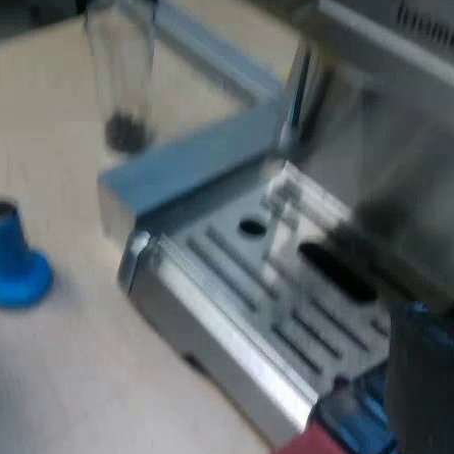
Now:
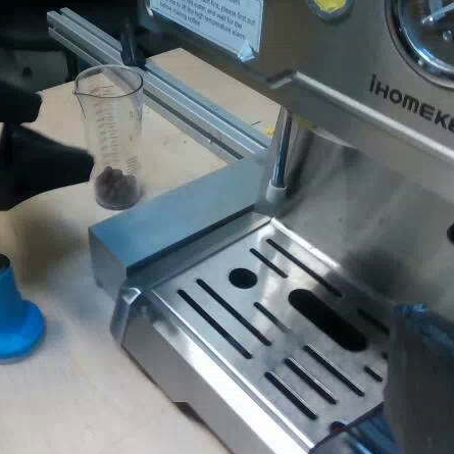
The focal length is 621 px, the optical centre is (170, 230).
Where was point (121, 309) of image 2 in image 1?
[128, 261]
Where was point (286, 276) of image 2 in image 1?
[295, 229]
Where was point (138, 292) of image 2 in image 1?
[145, 243]
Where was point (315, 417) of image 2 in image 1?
[319, 371]
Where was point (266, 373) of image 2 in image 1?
[272, 327]
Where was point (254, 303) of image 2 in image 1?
[262, 256]
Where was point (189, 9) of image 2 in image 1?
out of view
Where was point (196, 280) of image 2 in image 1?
[204, 230]
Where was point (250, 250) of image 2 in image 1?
[260, 200]
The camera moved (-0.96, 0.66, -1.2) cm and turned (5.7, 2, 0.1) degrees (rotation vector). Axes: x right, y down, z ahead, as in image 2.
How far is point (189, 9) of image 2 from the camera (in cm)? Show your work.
Match in image 1: out of view, so can't triangulate
Depth ≈ 25.1 cm
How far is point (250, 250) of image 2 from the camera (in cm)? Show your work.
Match in image 1: (260, 200)
Lens distortion: small
Corrected for the turn = (260, 200) rotated by (-5.7, -2, -0.1) degrees = (238, 262)
Shift in x = 238 - 250 = -12 px
Pixels from centre = 238 - 170 = 68 px
Depth = (focal length · move right - pixels from centre · move ahead) / shift = (621 · (-0.96) - 68 · (-1.2)) / (-12) = (-596.16 - (-81.6)) / (-12) = -514.56 / (-12) = 42.9 cm
